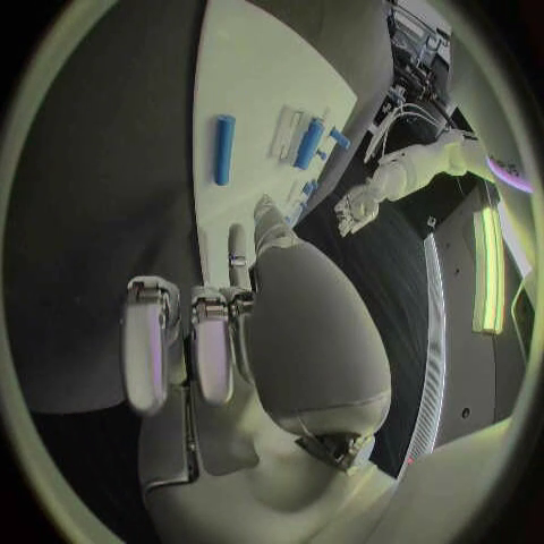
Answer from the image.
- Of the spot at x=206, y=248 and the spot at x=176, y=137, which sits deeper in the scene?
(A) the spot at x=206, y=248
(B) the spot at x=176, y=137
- (A)
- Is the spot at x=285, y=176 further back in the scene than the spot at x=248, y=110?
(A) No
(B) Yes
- (B)
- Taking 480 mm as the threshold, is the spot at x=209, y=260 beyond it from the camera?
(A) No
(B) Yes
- (A)
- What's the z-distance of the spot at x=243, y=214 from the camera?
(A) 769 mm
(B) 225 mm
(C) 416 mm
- (B)
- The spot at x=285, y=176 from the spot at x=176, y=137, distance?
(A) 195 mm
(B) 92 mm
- (A)
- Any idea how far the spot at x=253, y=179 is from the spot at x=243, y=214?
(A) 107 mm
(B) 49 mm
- (B)
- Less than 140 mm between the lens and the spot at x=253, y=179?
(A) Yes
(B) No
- (B)
